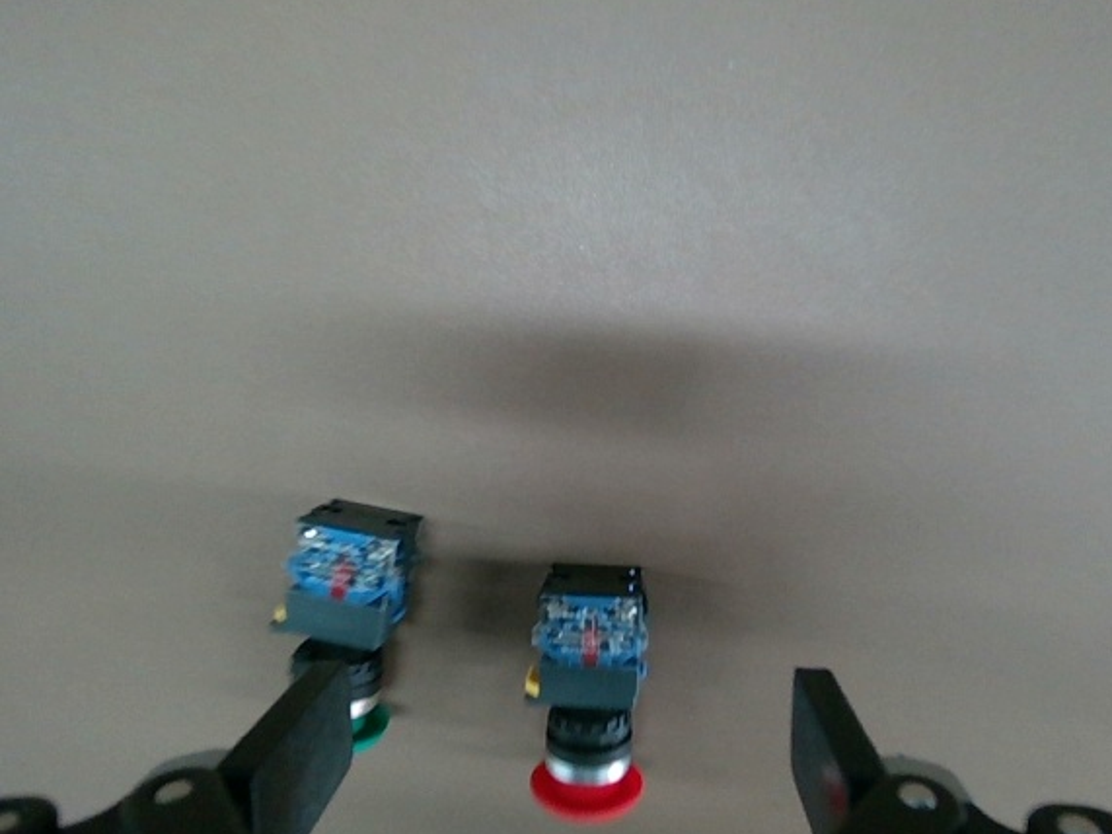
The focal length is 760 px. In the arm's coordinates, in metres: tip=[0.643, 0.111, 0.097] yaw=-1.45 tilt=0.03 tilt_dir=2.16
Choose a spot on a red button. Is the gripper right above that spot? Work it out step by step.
Red button: at (587, 694)
Where the gripper would land: (603, 545)
Offset right in the image ~ -0.005 m
Offset up in the image ~ -0.042 m
Image right, in the arm's axes = (cos(yaw), sin(yaw)) = (cos(-1.45), sin(-1.45)) = (0.121, -0.993)
Image up, in the arm's axes = (-sin(yaw), cos(yaw)) = (0.993, 0.121)
Move = offset right * image right + offset up * image up = -0.005 * (0.121, -0.993) + (-0.042) * (0.993, 0.121) = (-0.042, 0.000) m
Target = tip + move = (0.643, 0.111) + (-0.042, 0.000) = (0.601, 0.111) m
Length of the move = sqrt((-0.042)**2 + 0.000**2) = 0.042 m
Lined up (within 0.02 m)? 0.042 >= 0.02, so no
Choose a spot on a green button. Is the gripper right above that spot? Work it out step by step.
Green button: at (349, 614)
Where the gripper would land: (603, 545)
Offset right in the image ~ -0.080 m
Offset up in the image ~ -0.014 m
Image right, in the arm's axes = (cos(yaw), sin(yaw)) = (cos(-1.45), sin(-1.45)) = (0.121, -0.993)
Image up, in the arm's axes = (-sin(yaw), cos(yaw)) = (0.993, 0.121)
Move = offset right * image right + offset up * image up = -0.080 * (0.121, -0.993) + (-0.014) * (0.993, 0.121) = (-0.024, 0.078) m
Target = tip + move = (0.643, 0.111) + (-0.024, 0.078) = (0.619, 0.189) m
Length of the move = sqrt((-0.024)**2 + 0.078**2) = 0.082 m
Lined up (within 0.02 m)? 0.082 >= 0.02, so no
